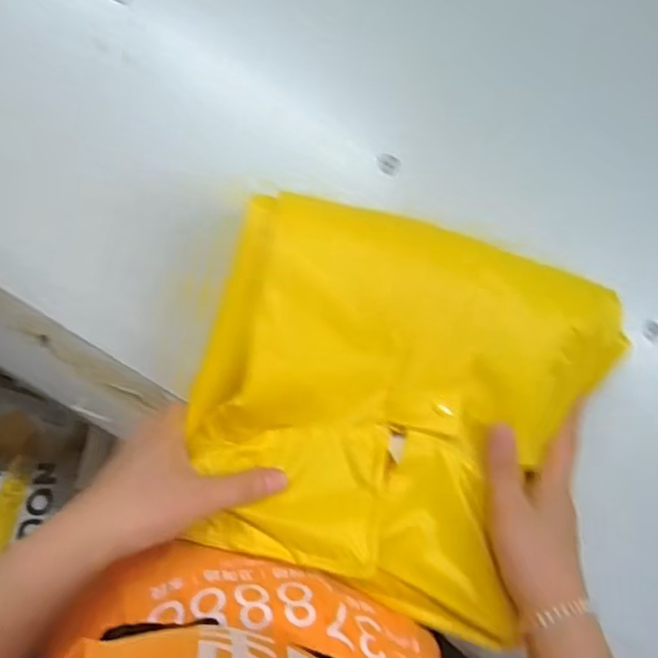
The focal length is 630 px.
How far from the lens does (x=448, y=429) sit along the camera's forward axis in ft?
1.290

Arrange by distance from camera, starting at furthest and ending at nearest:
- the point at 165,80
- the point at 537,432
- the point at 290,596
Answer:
the point at 165,80, the point at 537,432, the point at 290,596

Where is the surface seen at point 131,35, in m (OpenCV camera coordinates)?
(-0.154, -0.230, 0.493)

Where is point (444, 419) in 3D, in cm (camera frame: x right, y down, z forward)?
(7.2, 5.7, 39.3)

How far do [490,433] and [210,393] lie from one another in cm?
17.8

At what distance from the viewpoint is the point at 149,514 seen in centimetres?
33.5

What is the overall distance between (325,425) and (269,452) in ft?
0.126

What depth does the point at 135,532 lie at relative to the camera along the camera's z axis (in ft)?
1.078

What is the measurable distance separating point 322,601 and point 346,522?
0.046 m

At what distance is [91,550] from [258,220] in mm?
208

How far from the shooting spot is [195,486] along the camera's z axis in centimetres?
35.8

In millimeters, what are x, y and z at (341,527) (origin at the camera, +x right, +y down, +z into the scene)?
(7, 115, 366)

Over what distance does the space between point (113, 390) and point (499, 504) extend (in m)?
0.280

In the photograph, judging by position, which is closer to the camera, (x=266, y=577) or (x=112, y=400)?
(x=266, y=577)

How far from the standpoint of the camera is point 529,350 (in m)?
0.397

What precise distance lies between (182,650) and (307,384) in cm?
17.2

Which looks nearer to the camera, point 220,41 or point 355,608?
point 355,608

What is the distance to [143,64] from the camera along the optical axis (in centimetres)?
50.0

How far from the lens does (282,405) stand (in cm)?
38.1

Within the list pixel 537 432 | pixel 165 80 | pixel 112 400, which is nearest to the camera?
pixel 537 432

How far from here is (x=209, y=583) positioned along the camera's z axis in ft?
1.162

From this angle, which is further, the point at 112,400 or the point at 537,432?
the point at 112,400

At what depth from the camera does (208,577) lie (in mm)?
358
